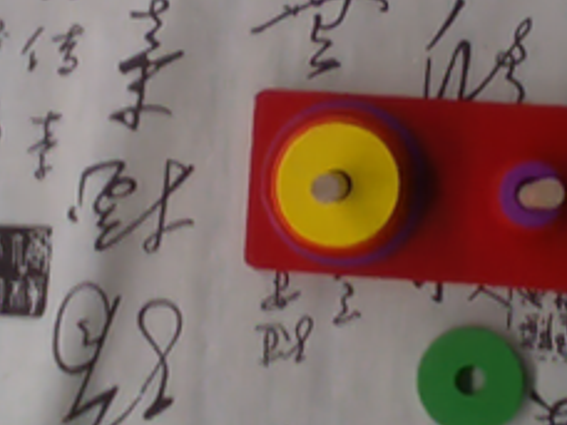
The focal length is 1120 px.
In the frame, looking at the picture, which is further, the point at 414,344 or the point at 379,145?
the point at 414,344

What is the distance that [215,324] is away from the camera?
1.243ft

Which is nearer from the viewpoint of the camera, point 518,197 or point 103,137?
point 518,197

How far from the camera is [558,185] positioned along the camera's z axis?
32.2 centimetres

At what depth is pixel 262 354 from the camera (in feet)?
1.24

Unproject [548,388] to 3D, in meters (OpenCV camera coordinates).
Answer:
(0.087, 0.058, 0.365)

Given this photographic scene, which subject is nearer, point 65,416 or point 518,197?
point 518,197

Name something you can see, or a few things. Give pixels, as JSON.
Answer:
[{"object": "small purple ring", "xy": [533, 200]}, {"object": "green ring", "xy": [471, 381]}, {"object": "yellow ring", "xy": [334, 187]}]

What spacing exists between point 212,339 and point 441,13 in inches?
5.24

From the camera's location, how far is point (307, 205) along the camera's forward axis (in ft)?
1.10

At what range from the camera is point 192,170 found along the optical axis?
14.93 inches

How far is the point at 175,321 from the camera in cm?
38.0

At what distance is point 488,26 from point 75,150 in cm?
14.5

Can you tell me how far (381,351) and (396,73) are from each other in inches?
3.66

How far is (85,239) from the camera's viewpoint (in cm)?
38.1

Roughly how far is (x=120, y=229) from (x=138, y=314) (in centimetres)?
2.9

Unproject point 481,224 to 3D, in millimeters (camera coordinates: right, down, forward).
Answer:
(64, 4, 358)

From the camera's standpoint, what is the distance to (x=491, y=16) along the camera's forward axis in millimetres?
368
